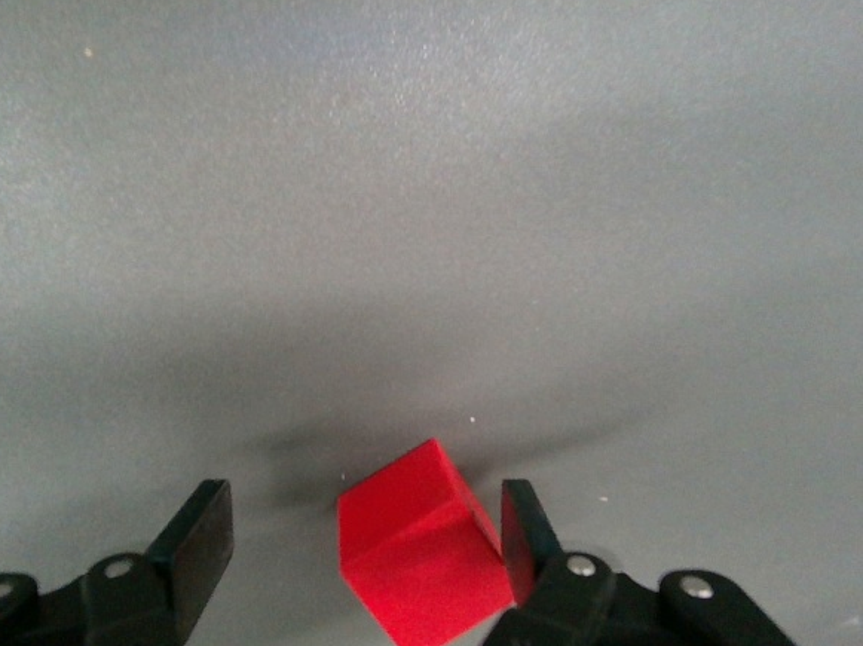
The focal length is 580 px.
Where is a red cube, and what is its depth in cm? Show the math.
Position in the image: (425, 545)
Endpoints: (371, 477), (467, 630)
Span in the image = sqrt((467 - 371)**2 + (630 - 477)**2) = 181 px
Physical span ~ 4.7 cm
Distance = focal length * physical span / span in the image = 580 * 4.7 / 181 = 15.1 cm
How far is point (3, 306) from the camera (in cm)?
15.2
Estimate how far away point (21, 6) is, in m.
0.139
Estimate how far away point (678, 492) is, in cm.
18.7
